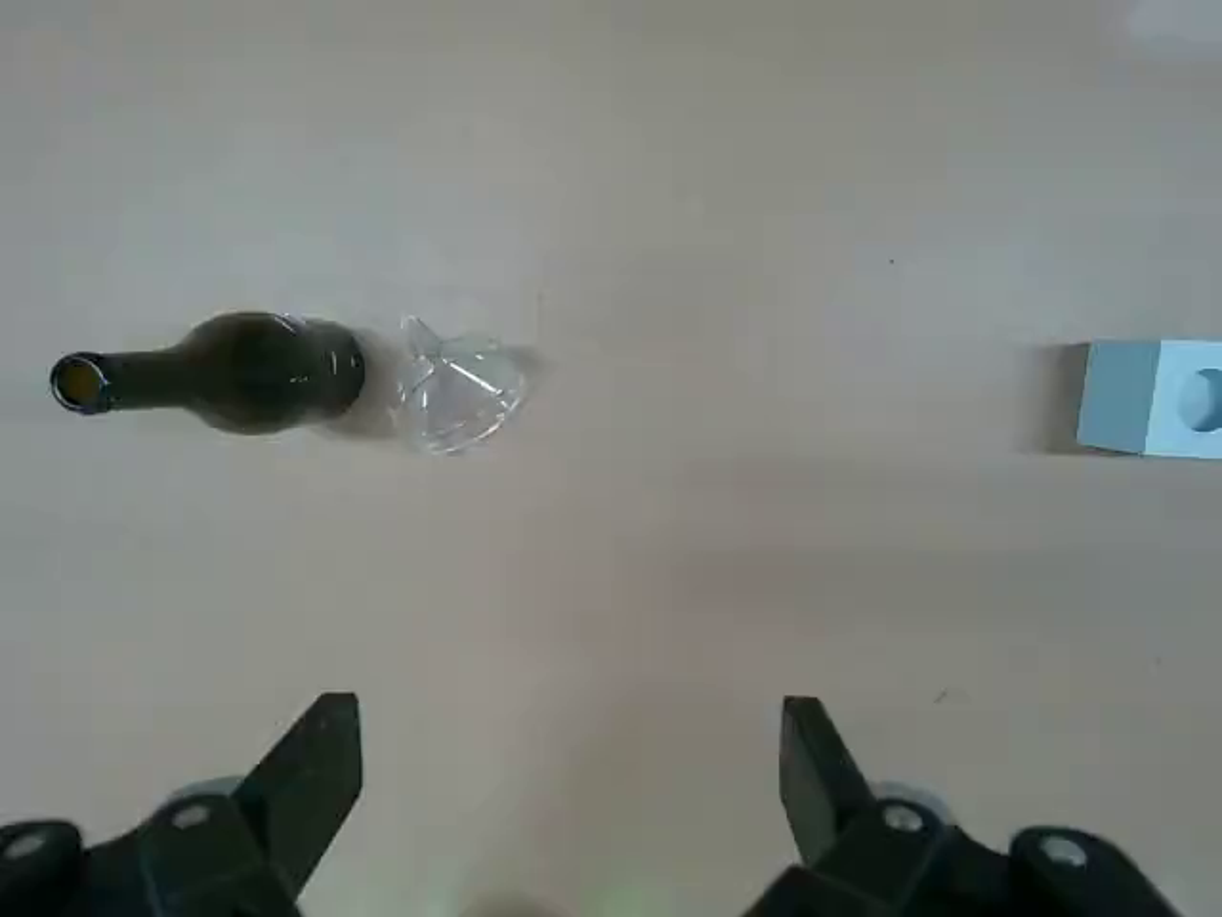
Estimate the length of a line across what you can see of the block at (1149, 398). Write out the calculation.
Actual size ≈ 8.8 cm
Edges: (1149, 341), (1149, 453)
Apparent size = 453 - 341 = 112 px
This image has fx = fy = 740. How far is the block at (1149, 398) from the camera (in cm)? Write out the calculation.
Distance from the camera = focal length * actual size / apparent size = 740 * 8.8 / 112 = 58.1 cm
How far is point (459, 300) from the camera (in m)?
0.62
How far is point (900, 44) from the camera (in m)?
0.60
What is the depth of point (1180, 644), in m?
0.68
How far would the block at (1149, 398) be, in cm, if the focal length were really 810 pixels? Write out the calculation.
Distance from the camera = focal length * actual size / apparent size = 810 * 8.8 / 112 = 63.6 cm
